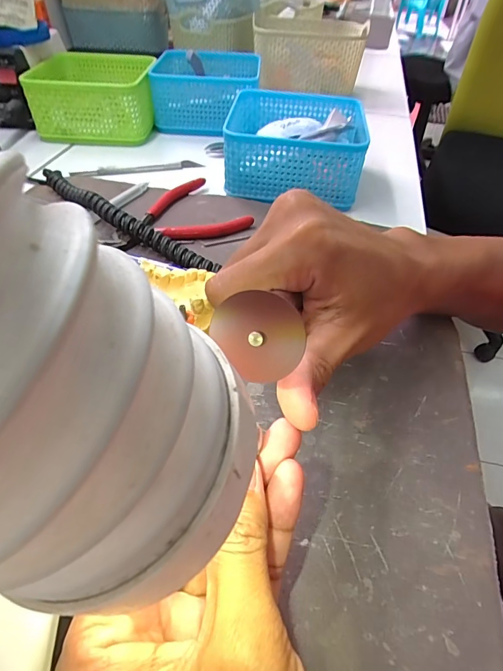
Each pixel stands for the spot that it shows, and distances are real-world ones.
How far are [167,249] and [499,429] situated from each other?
1058 millimetres

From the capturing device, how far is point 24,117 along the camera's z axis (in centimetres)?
47.2

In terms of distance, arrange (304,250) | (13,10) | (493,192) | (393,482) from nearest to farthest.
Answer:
(304,250) → (393,482) → (13,10) → (493,192)

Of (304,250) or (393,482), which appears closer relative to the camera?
(304,250)

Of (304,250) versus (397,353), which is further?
(397,353)

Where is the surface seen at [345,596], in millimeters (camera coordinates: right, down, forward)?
(39, 108, 166)

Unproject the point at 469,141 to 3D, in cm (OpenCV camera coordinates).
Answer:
(65.7, -58.2, 121.3)

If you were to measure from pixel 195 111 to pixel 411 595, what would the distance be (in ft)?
1.67

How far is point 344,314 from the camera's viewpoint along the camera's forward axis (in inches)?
7.09

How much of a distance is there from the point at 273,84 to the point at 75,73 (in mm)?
294

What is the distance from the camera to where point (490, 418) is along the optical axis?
1044mm

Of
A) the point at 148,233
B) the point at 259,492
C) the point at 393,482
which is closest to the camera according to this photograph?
the point at 259,492

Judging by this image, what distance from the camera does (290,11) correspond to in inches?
27.97

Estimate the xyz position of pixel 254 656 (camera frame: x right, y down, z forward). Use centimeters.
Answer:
(0.1, 7.6, 9.5)

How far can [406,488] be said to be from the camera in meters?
0.20

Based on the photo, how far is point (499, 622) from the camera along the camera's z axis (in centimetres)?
16.2

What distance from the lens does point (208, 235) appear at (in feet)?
1.12

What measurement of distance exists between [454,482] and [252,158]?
11.74 inches

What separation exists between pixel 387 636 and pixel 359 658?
0.01 metres

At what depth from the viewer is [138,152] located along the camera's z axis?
0.48 m

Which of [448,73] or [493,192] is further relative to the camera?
[448,73]

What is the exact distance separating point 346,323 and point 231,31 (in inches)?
25.05

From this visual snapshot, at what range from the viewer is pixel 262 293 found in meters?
0.13
